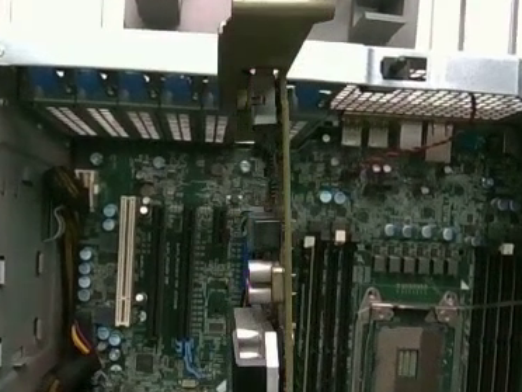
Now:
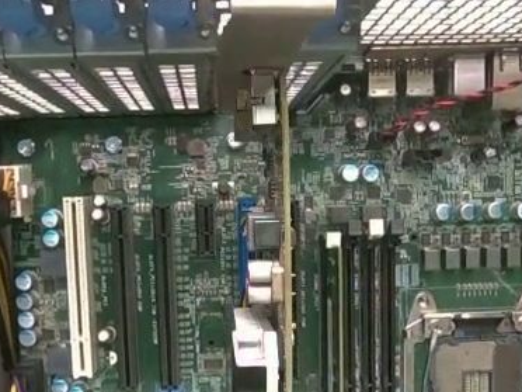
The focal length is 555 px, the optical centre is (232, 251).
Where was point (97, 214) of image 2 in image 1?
[143, 210]
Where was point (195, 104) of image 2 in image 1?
[221, 140]
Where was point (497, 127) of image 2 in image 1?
[432, 173]
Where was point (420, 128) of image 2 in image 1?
[376, 169]
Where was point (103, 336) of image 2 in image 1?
[139, 298]
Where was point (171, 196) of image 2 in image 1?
[197, 202]
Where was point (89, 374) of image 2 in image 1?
[126, 324]
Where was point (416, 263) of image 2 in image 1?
[368, 266]
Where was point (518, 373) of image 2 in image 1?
[438, 353]
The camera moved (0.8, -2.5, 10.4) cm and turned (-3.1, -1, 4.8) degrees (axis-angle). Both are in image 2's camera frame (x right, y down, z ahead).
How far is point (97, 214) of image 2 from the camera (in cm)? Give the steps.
In image 1: (143, 210)
Lens distortion: small
With the camera's turn undone = (143, 210) rotated by (3.1, 1, -4.8) degrees = (148, 187)
Shift in x = 148 - 97 = 51 px
Pixels from centre = 148 - 232 = -84 px
Depth = (focal length * move right - pixels from centre * move ahead) / shift = (555 * 0.8 - (-84) * 10.4) / 51 = (444 - (-873.6)) / 51 = 1317.6 / 51 = 25.8 cm
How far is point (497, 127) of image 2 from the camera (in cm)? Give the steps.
In image 1: (432, 173)
Lens distortion: small
With the camera's turn undone = (432, 173) rotated by (3.1, 1, -4.8) degrees = (436, 124)
Shift in x = 436 - 497 = -61 px
Pixels from centre = 436 - 232 = 204 px
Depth = (focal length * move right - pixels from centre * move ahead) / shift = (555 * 0.8 - 204 * 10.4) / (-61) = (444 - 2121.6) / (-61) = -1677.6 / (-61) = 27.5 cm
